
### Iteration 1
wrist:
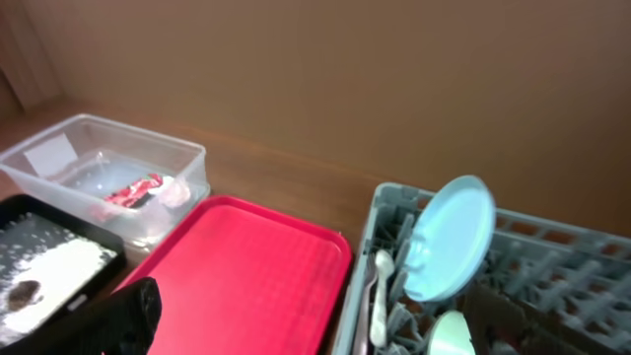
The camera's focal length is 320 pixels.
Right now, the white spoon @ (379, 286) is 39.8 centimetres from the gripper tips.

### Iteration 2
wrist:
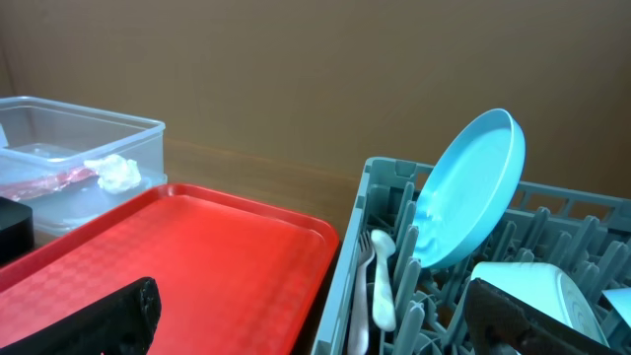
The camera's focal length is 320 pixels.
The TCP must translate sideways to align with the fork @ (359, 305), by 4.3 centimetres right.
